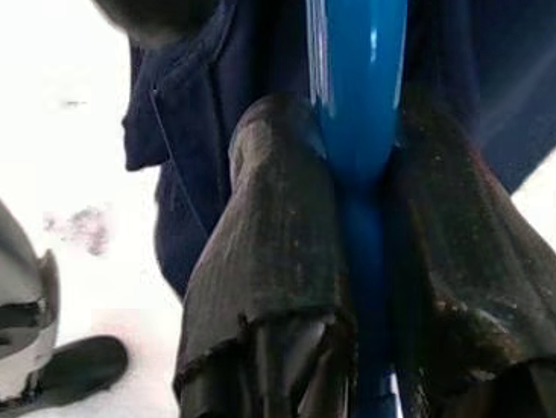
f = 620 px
range to the spot at pixel column 225, row 227:
69 millimeters.
viewer distance to the spot at pixel column 88, row 332:
782 millimeters.
the spot at pixel column 330, row 196 range from camera:
68 millimeters.
the spot at pixel column 104, row 301 z-depth:
801 millimeters.
shallower of the spot at pixel column 52, row 333 and the spot at pixel column 344, row 377:
The spot at pixel column 344, row 377.
depth at the spot at pixel column 44, row 297:
450 millimeters.
range the spot at pixel column 344, row 377 to the spot at pixel column 44, row 297:
427 millimeters.
real distance the spot at pixel column 104, row 301 to the spot at pixel column 225, row 227:
772 millimeters.
